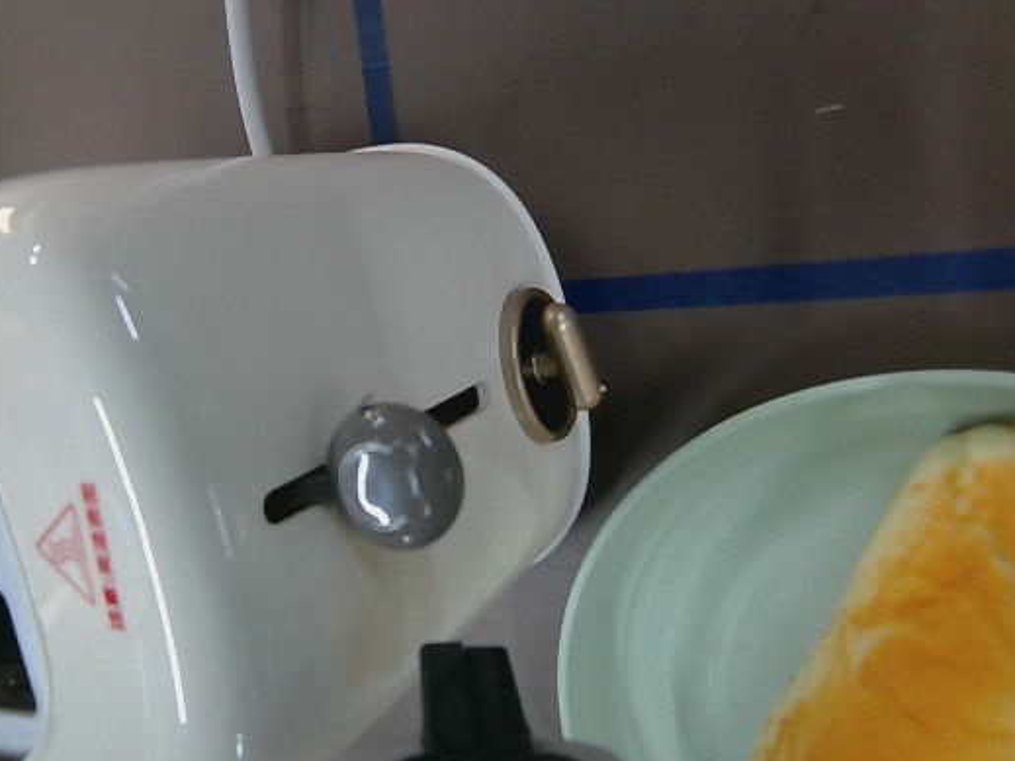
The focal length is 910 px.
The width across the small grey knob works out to 2.1 cm.
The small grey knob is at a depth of 14.3 cm.
